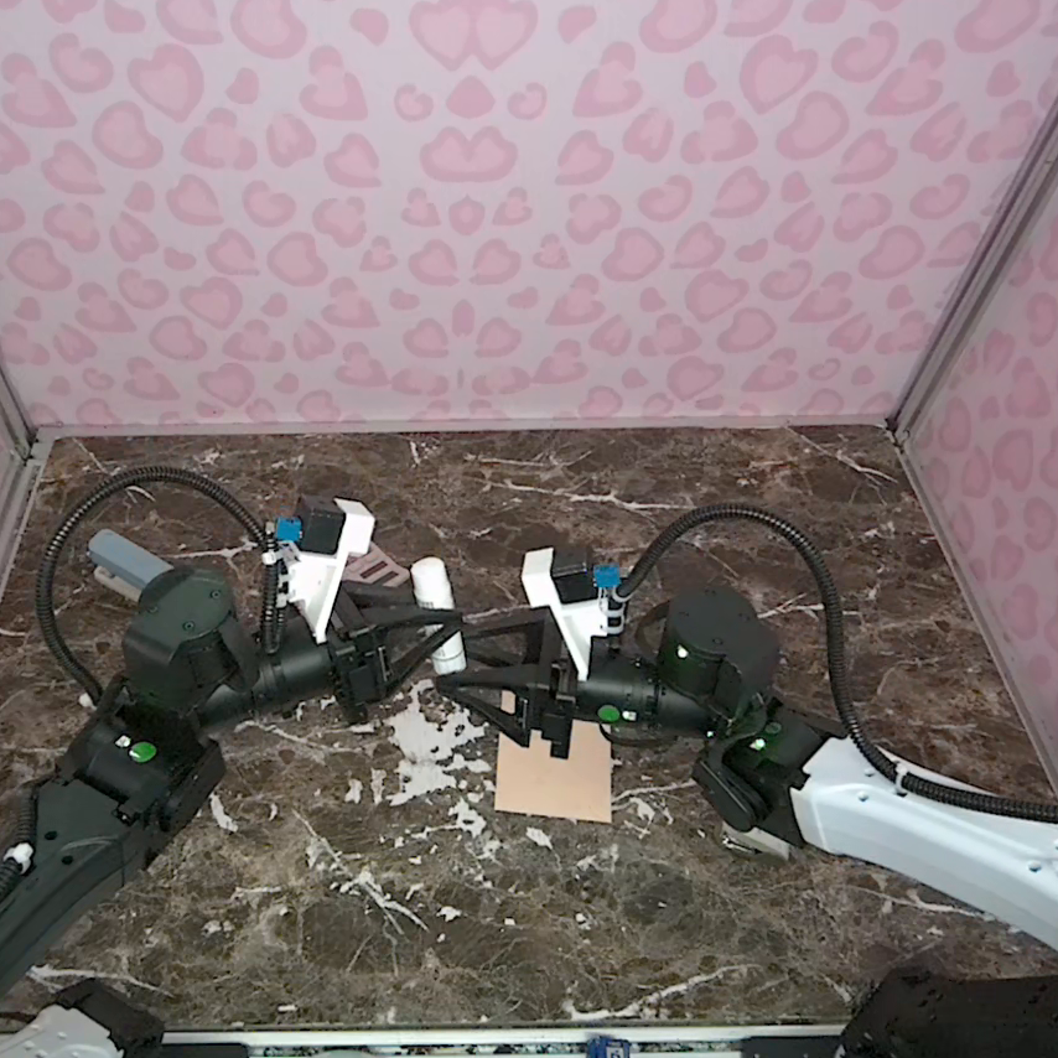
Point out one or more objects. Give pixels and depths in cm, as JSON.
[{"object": "grey blue stapler", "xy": [124, 566], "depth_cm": 103.0}]
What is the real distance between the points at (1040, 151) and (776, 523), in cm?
71.6
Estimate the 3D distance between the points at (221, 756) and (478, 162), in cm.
68.8
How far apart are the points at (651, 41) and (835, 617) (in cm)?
62.9
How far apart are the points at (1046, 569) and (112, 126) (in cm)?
110.5
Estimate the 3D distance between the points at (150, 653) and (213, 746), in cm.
8.3
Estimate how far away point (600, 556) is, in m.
1.098
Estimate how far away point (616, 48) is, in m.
0.904
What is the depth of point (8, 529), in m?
1.164
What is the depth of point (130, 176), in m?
1.000
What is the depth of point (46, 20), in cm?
87.5
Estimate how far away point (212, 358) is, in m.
1.182
